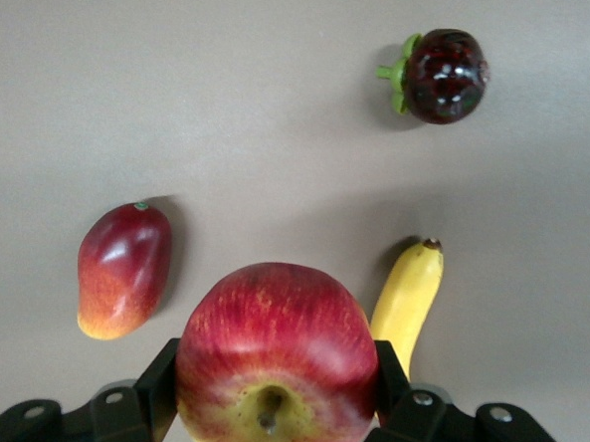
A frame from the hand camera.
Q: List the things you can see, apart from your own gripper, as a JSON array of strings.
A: ["apple", "banana", "mango", "dark purple round fruit with a green stem and cap"]
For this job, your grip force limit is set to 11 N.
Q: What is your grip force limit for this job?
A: My grip force limit for this job is 11 N.
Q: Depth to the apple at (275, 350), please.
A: 11.4 centimeters
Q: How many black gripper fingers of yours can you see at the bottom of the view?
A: Two gripper fingers
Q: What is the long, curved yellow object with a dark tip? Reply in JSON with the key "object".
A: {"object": "banana"}
